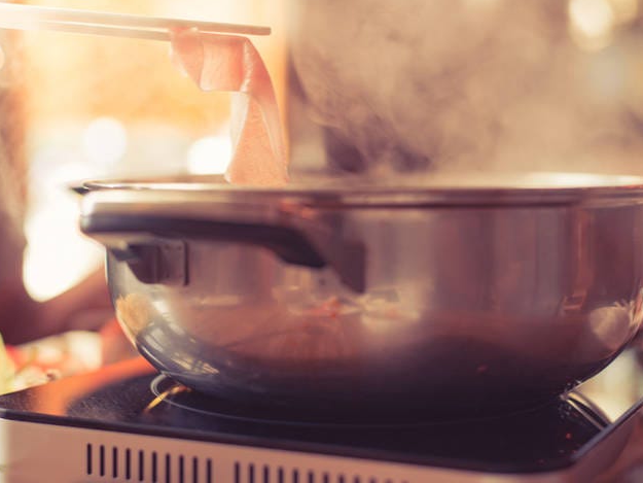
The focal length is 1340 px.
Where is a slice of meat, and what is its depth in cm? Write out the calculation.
Location: (246, 105)
Edge pixels: (192, 29), (279, 183)
Size in pixels = sqrt((279 - 192)^2 + (183 - 29)^2) = 177 px
Actual size: about 10.1 cm
Depth = focal length * actual size / size in pixels = 1340 * 10.1 / 177 = 76.5 cm
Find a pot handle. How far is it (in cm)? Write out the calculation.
Location: (237, 233)
Edge pixels: (82, 216), (364, 257)
Size in pixels = sqrt((364 - 82)^2 + (257 - 216)^2) = 285 px
Actual size: about 11.9 cm
Depth = focal length * actual size / size in pixels = 1340 * 11.9 / 285 = 56.0 cm
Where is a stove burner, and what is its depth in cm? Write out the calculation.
Location: (331, 417)
Edge pixels: (149, 405), (606, 423)
Size in pixels = sqrt((606 - 149)^2 + (423 - 405)^2) = 457 px
Actual size: about 21.1 cm
Depth = focal length * actual size / size in pixels = 1340 * 21.1 / 457 = 61.9 cm
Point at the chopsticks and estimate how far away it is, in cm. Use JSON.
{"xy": [97, 23], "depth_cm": 67.2}
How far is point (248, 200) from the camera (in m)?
0.550
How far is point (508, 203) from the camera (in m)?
0.561
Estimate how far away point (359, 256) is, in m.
0.560
